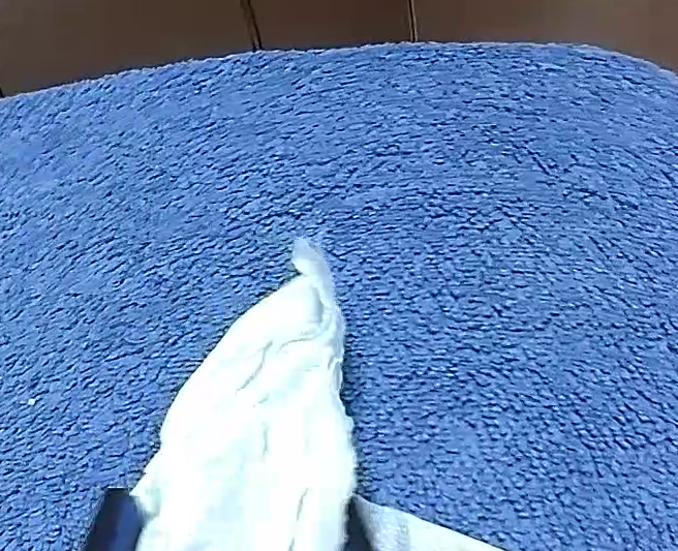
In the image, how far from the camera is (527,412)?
134 mm

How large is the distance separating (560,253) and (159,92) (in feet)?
0.604

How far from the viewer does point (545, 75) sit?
236 millimetres

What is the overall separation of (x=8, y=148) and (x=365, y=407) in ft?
0.693

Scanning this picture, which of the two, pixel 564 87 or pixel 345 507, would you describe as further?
pixel 564 87

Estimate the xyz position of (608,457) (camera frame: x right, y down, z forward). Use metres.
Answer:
(0.059, 0.037, 0.124)

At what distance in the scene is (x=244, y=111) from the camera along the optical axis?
0.241 metres

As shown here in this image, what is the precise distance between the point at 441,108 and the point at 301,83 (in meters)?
0.060

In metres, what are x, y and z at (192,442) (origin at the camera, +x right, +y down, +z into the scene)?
(-0.029, 0.034, 0.123)

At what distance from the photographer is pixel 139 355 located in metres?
0.160

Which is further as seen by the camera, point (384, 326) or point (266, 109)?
point (266, 109)

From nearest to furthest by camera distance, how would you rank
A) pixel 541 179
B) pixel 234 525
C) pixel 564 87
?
pixel 234 525 < pixel 541 179 < pixel 564 87

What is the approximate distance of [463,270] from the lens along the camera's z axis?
167 millimetres

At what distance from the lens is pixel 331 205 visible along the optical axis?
193mm

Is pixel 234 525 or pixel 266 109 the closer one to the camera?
pixel 234 525

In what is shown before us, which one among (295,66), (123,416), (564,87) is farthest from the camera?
(295,66)

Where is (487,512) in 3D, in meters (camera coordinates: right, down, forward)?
(0.031, 0.046, 0.119)

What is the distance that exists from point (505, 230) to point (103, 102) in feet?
0.619

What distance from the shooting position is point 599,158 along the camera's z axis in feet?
0.643

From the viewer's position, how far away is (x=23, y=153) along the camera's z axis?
250mm

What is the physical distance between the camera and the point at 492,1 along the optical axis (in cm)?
78.8

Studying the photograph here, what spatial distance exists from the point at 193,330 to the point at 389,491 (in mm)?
69

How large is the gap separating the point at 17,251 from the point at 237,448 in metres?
0.129
